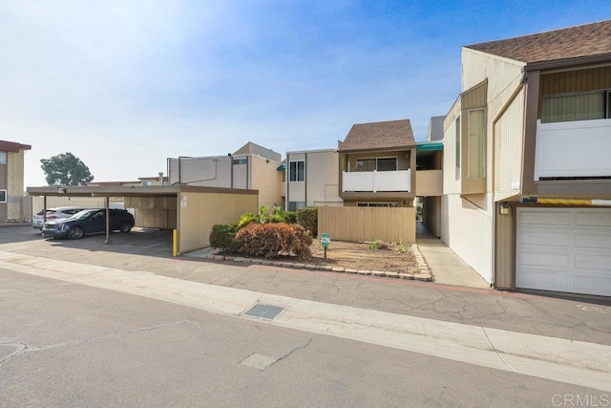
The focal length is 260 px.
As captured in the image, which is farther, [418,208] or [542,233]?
[418,208]

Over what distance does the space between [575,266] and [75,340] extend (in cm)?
1019

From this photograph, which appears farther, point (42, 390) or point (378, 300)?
point (378, 300)

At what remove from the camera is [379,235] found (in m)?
12.9

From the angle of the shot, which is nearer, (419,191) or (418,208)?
(419,191)

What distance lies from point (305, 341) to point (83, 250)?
466 inches

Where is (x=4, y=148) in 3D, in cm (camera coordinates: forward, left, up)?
(2241, 2589, 476)

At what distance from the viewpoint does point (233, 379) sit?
122 inches

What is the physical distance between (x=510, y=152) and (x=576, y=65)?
1820 millimetres

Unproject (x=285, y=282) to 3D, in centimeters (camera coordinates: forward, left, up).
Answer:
(709, 53, -213)

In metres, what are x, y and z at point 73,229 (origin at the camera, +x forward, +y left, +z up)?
(14.16, 12.63, -1.40)

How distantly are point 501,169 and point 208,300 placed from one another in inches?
303

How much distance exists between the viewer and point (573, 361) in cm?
370

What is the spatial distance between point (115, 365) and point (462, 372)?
447 cm

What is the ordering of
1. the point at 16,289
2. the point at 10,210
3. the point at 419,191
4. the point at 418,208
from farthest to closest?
the point at 418,208, the point at 10,210, the point at 419,191, the point at 16,289

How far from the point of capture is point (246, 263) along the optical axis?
29.4 ft

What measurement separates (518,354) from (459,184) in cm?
633

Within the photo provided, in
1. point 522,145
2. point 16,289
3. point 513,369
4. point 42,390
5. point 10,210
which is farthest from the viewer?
point 10,210

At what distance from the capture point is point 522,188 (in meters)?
5.22

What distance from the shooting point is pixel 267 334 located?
4297 mm

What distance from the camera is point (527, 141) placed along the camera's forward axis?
17.1 ft

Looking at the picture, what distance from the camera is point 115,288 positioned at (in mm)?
6570

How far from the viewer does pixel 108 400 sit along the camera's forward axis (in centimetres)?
271
